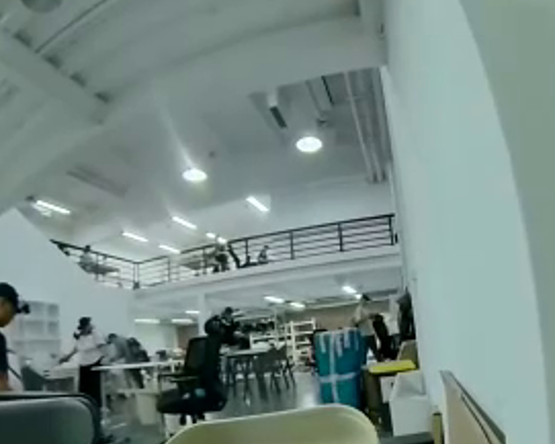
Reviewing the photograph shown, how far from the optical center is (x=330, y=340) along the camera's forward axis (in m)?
2.647

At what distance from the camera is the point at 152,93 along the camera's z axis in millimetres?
2178

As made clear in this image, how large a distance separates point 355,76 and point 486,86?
18.067 feet

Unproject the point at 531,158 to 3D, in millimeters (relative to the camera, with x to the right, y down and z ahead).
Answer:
(155, -51, 156)

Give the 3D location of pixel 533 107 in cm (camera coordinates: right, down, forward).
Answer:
(16.5, -9.2, 16.7)

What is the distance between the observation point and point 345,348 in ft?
8.475

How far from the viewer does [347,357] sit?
255.7 centimetres

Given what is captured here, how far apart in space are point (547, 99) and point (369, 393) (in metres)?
2.830

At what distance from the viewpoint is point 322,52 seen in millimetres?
1805

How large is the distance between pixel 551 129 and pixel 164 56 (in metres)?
2.302

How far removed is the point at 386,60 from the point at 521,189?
184.8cm

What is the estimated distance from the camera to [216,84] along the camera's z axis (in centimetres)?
201.5

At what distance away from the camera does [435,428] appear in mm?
918

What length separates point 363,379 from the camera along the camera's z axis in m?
2.531

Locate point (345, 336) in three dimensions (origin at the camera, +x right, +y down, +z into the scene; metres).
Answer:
(0.580, 1.035, 2.636)

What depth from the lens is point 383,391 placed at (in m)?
2.075

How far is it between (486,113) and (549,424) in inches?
8.89
